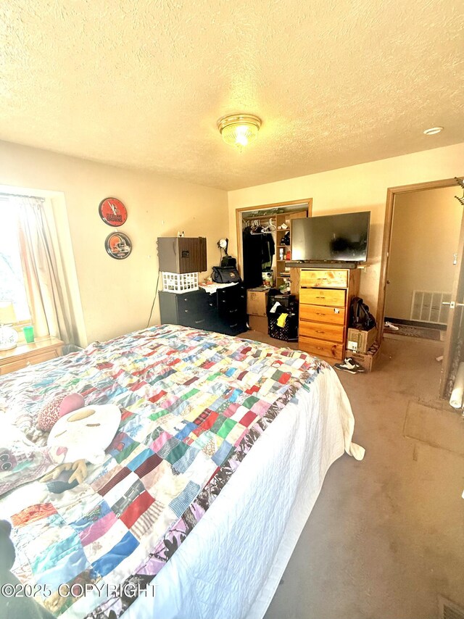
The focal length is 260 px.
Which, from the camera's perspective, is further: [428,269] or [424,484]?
[428,269]

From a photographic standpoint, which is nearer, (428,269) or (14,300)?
(14,300)

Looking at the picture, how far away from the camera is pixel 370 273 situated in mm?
3412

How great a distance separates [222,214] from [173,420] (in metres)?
3.86

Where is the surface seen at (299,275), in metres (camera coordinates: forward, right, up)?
(3.73, 0.99, 0.50)

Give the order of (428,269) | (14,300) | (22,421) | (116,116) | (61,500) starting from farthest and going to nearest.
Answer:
1. (428,269)
2. (14,300)
3. (116,116)
4. (22,421)
5. (61,500)

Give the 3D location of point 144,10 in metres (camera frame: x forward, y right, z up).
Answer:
(1.03, -0.35, 1.20)

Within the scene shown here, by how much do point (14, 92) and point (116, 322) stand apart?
213 cm

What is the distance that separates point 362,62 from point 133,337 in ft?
8.19

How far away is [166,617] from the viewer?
63cm

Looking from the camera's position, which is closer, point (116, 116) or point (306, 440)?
point (306, 440)

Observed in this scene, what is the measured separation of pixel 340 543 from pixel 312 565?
0.20 meters

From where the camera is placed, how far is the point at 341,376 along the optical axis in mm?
2930

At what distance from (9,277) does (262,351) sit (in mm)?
2649

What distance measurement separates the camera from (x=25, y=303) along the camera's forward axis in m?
2.70

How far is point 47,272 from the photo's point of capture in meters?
2.67

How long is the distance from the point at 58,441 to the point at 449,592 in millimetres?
1797

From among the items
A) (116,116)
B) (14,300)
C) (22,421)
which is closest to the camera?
(22,421)

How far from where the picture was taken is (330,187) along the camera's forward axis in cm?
346

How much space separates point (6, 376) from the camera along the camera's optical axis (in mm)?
1711

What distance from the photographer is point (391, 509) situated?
1.49 metres

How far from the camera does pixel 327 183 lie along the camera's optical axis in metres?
3.48

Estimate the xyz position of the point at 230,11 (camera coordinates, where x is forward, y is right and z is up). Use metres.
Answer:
(1.05, -0.01, 1.22)
